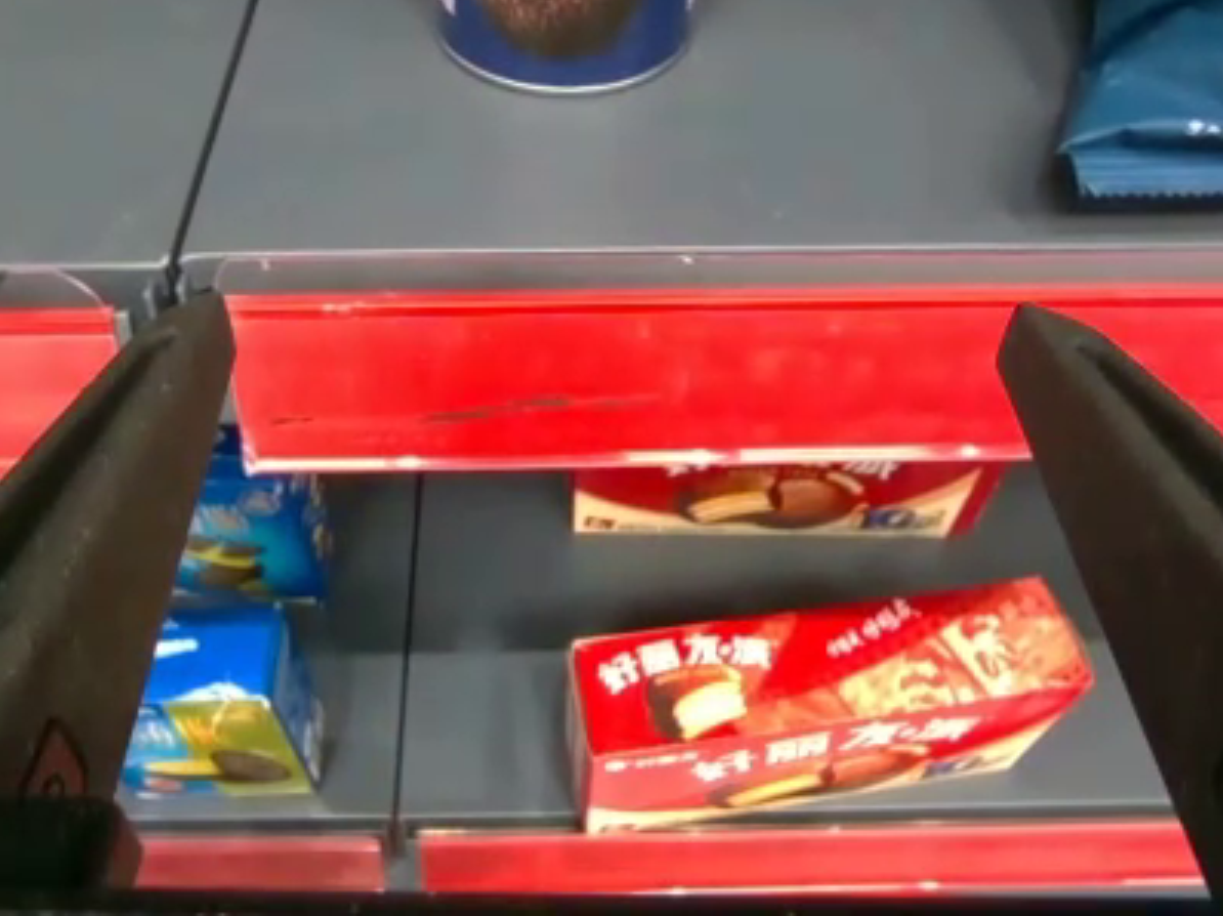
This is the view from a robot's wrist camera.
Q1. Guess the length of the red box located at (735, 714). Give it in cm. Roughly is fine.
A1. 24 cm

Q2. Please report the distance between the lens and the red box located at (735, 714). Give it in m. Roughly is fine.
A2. 0.46 m

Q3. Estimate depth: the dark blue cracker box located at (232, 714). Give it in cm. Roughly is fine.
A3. 47 cm

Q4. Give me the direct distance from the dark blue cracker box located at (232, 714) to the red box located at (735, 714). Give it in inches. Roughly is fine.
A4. 9 in

